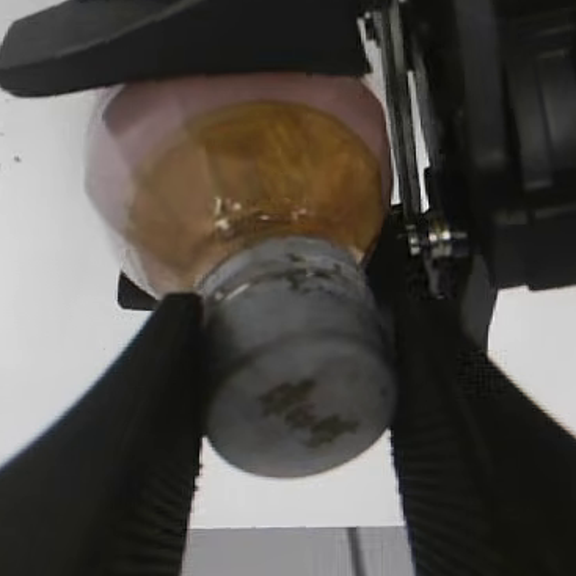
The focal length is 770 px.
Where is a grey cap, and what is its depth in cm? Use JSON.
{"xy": [300, 372], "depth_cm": 10.5}
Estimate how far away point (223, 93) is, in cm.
14.2
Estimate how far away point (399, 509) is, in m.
0.540
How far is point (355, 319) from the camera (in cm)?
10.9
